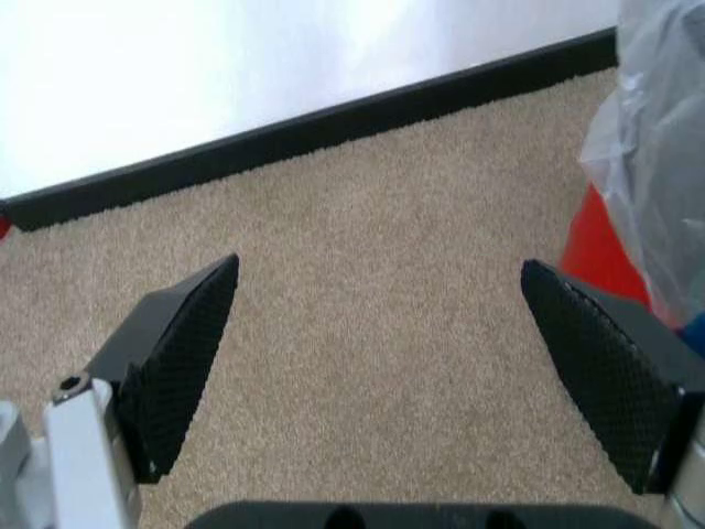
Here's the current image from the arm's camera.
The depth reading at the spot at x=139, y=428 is 7.4 centimetres.
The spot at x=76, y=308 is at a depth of 48.1 centimetres.
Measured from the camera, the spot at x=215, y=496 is 35.9 centimetres away.
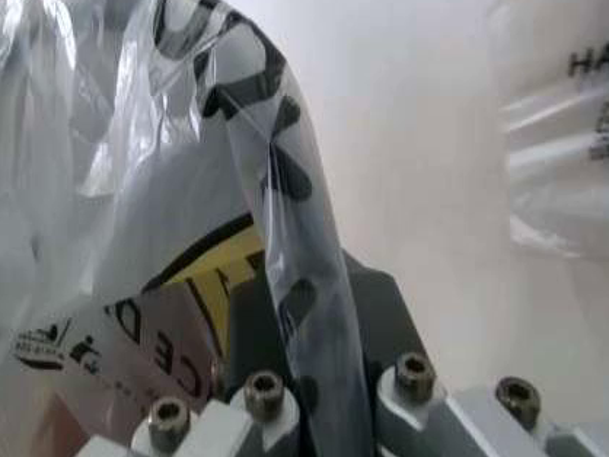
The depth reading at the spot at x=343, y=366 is 9.3 centimetres.
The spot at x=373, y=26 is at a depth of 52.2 centimetres.
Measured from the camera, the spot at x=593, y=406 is 49.8 centimetres away.
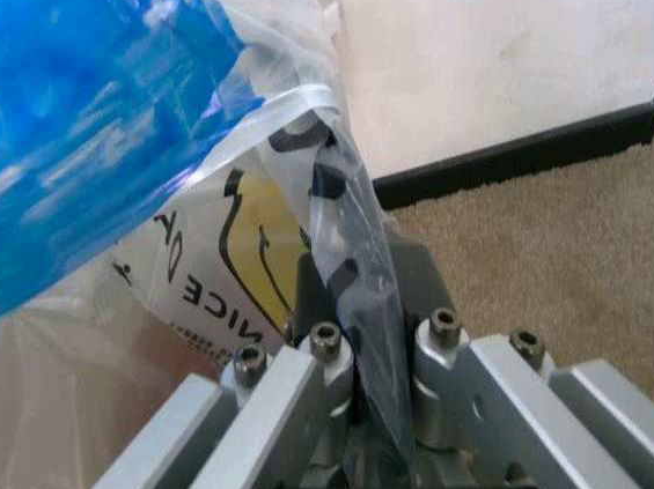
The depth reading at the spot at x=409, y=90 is 43.3 centimetres.
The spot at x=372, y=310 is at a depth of 9.4 centimetres.
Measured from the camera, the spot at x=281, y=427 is 6.6 centimetres away.
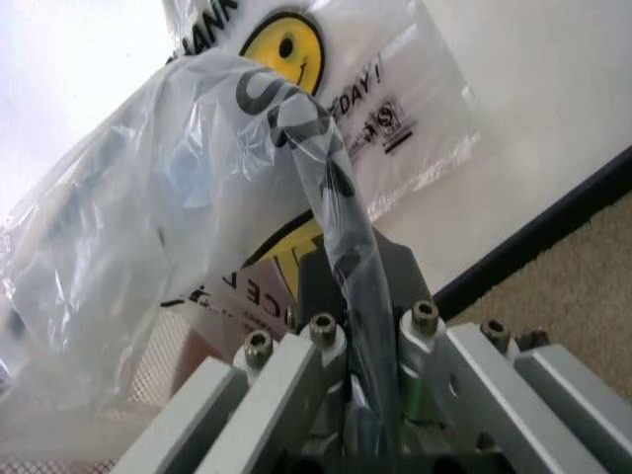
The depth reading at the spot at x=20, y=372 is 16.4 centimetres.
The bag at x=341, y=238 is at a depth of 9.8 centimetres.
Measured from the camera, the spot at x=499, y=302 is 50.3 centimetres away.
